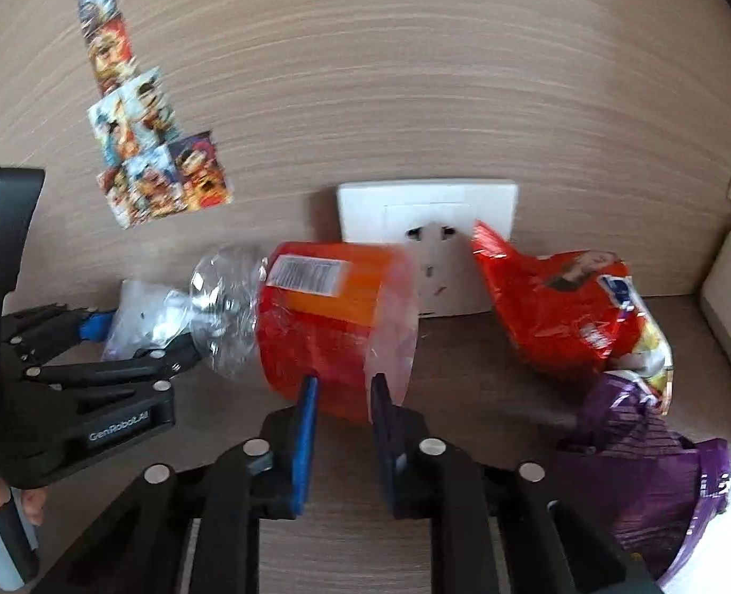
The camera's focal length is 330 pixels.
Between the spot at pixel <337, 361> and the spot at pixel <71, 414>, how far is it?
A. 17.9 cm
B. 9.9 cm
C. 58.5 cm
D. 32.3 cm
B.
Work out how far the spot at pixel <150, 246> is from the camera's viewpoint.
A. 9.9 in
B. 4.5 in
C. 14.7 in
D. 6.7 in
D.
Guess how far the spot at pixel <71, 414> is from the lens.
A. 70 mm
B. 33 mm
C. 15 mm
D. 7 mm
A.
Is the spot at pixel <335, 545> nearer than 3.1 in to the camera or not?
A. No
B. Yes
A.
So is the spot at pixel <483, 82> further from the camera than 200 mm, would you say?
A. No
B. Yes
A.
